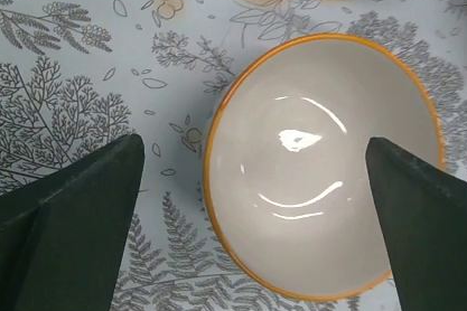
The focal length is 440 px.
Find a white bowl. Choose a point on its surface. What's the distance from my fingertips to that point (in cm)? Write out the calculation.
Where the fingertips would meet: at (253, 147), depth ~ 14.9 cm
White bowl: at (287, 191), depth ~ 23.1 cm
Ahead = object depth - fingertip depth = 23.1 - 14.9 = 8.2 cm
Right of the fingertips ~ 1.7 cm
Down from the fingertips ~ 3.3 cm
Distance = sqrt(ahead**2 + right**2 + down**2) = sqrt(8.2**2 + 1.7**2 + 3.3**2) = 9.0 cm
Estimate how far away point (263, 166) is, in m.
0.23
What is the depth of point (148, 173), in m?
0.21
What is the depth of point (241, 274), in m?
0.22
